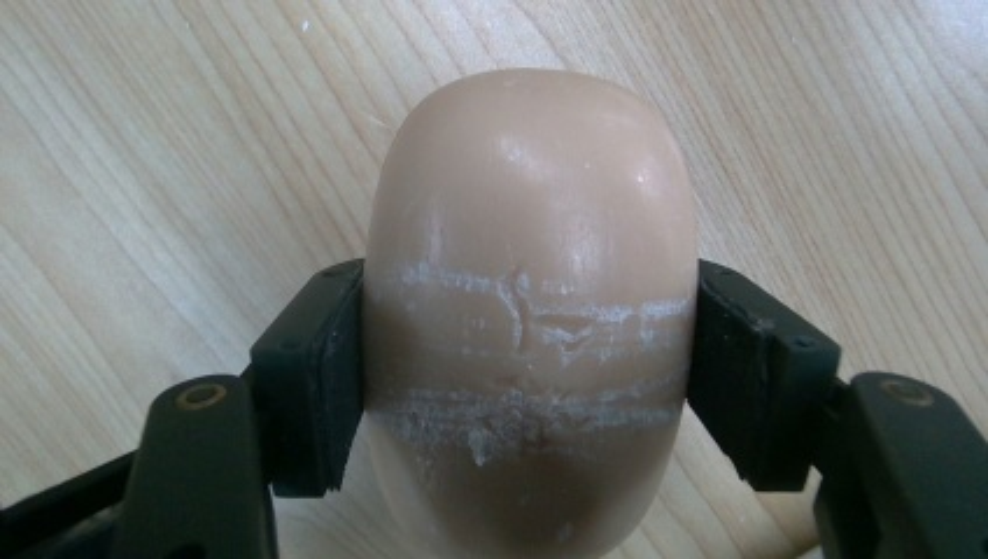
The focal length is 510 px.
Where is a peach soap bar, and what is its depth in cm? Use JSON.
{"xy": [530, 273], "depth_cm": 7.3}
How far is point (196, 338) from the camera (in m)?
0.13
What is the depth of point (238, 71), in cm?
12.0
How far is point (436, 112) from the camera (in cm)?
7.9
